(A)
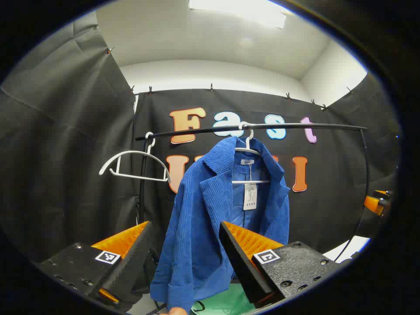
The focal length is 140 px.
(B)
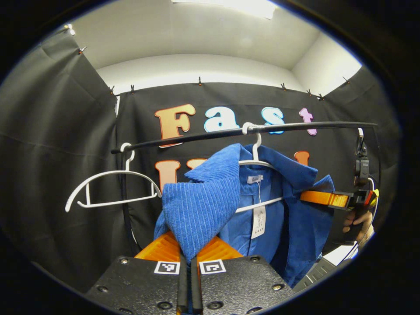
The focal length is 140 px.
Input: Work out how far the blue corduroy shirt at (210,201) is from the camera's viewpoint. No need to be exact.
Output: 126 millimetres.
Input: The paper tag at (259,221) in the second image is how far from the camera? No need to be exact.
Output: 272 millimetres.
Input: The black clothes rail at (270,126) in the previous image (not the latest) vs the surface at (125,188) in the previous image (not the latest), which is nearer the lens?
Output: The black clothes rail at (270,126) in the previous image (not the latest).
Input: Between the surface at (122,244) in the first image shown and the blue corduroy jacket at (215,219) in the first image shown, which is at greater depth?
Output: The blue corduroy jacket at (215,219) in the first image shown.
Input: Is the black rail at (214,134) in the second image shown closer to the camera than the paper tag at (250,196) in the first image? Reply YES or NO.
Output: YES.
